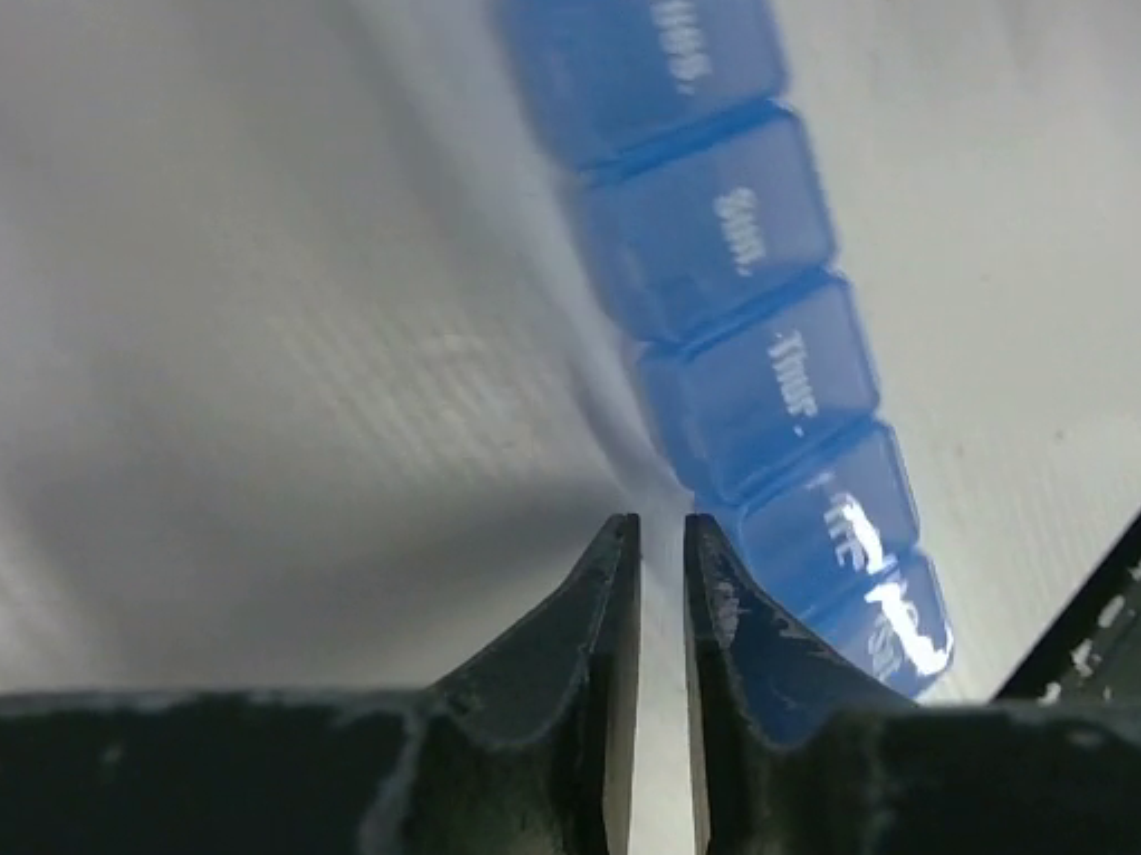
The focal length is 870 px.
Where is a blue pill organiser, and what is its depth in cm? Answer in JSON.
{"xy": [637, 18], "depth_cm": 12.5}
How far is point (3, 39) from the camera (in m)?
0.10
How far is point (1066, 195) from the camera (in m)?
0.22
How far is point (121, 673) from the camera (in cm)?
11.5
